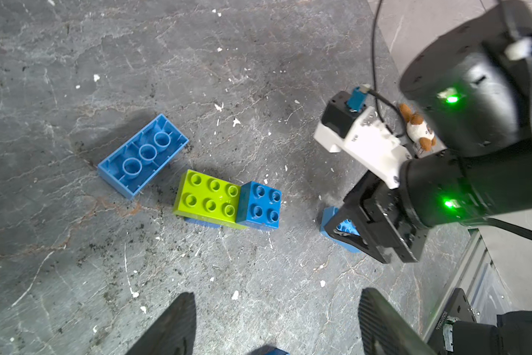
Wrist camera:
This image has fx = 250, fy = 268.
If you number the objects in this photo along a horizontal line so that the upside-down long blue brick at x=142, y=153 gets a larger number than the blue square brick at x=261, y=202, do you start counting from the right or left?
(1) right
(2) left
1
Leave the rightmost of the two items and take the other. Which one gets taken, the blue square brick at x=261, y=202 or the upside-down long blue brick at x=142, y=153?
(1) the blue square brick
(2) the upside-down long blue brick
2
Judging by the camera image, is 'the gripper is not to the left of the lime-green brick at x=209, y=197' true or false?
(1) true
(2) false
1
